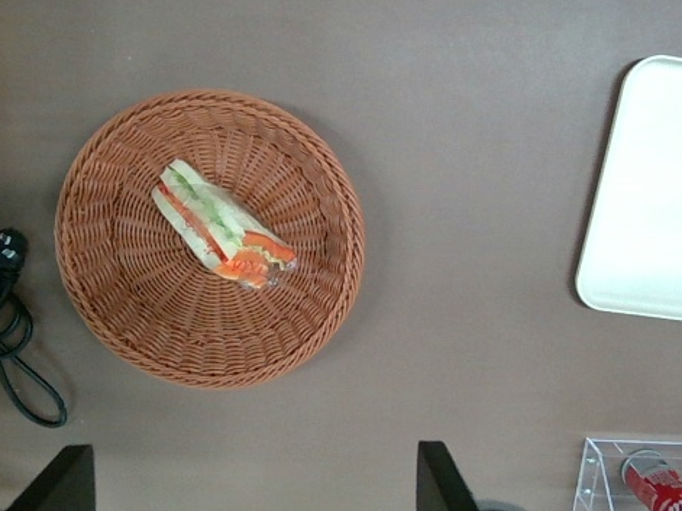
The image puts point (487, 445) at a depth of 63.3 cm.
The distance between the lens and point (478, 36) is 54.1 cm.
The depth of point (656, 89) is 55.6 cm.
